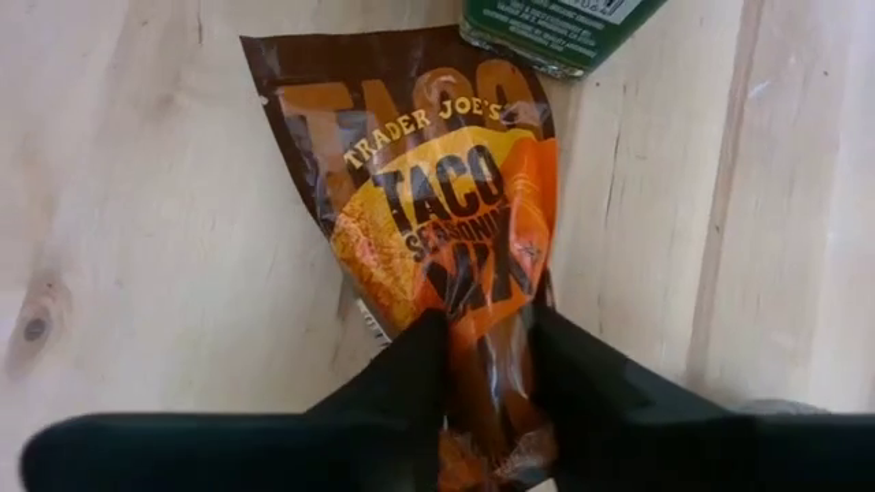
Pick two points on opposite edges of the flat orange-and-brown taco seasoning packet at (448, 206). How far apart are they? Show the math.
Real size ≈ 10.3 cm
Opposite edges: (374, 33), (554, 453)
Apparent size = √((554 - 374)² + (453 - 33)²) = 457 px
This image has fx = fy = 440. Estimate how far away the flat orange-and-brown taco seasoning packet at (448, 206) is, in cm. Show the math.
Distance = focal length × real size / apparent size = 440 × 10.3 / 457 = 9.9 cm
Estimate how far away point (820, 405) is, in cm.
13.2
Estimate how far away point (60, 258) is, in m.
0.10
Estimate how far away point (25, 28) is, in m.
0.10
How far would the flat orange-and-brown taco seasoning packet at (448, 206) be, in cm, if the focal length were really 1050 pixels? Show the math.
Distance = focal length × real size / apparent size = 1050 × 10.3 / 457 = 23.7 cm
